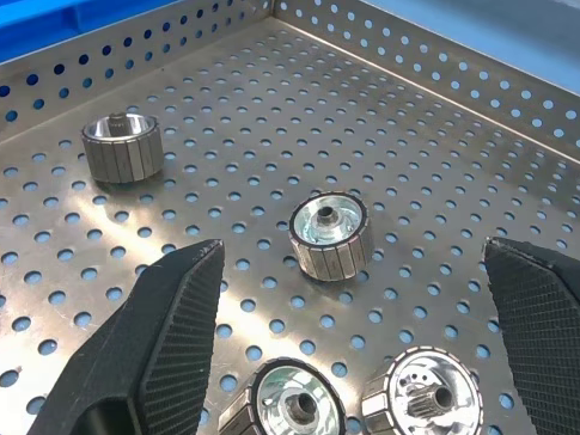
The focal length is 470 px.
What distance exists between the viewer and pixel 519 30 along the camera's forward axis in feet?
1.462

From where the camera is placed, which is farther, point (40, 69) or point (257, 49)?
point (257, 49)

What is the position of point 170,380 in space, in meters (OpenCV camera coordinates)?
(-0.017, 0.024, 0.069)

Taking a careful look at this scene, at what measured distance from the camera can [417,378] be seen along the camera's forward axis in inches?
7.05

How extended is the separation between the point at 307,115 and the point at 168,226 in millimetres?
132

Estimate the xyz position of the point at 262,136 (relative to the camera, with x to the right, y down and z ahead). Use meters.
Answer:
(-0.017, -0.051, 0.299)

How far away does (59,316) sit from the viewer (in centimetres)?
19.8

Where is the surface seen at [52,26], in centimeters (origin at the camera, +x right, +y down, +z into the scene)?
(-13.7, -11.0, 27.0)

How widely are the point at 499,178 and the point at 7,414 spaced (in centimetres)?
28.7

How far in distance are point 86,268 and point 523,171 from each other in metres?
0.270

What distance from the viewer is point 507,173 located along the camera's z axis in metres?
0.308

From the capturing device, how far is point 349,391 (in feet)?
0.638

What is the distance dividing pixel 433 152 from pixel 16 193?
0.809ft

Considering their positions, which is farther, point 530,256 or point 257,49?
point 257,49

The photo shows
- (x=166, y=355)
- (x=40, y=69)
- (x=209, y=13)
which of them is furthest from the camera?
(x=209, y=13)

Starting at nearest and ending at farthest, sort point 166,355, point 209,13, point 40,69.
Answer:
point 166,355, point 40,69, point 209,13

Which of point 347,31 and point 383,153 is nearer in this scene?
point 383,153

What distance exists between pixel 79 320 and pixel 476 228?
0.690 ft

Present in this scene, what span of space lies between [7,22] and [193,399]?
25.0 centimetres

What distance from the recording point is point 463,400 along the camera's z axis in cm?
17.1

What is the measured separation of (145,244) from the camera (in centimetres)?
23.1

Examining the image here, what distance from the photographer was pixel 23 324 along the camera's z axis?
19.5 centimetres

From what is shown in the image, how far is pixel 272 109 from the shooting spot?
0.321 meters
